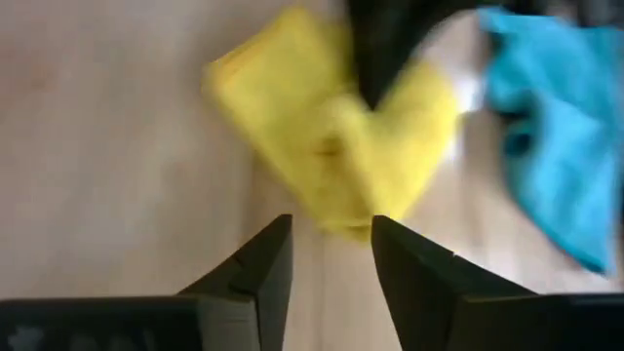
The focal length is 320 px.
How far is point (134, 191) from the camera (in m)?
0.136
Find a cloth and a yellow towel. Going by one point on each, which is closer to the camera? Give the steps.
Cloth: pixel (553, 72), depth ≈ 31.8 cm
Yellow towel: pixel (354, 156), depth ≈ 16.2 cm
Depths: 16.2 < 31.8
Answer: yellow towel
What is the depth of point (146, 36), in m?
0.154
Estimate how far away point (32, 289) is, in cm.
11.4
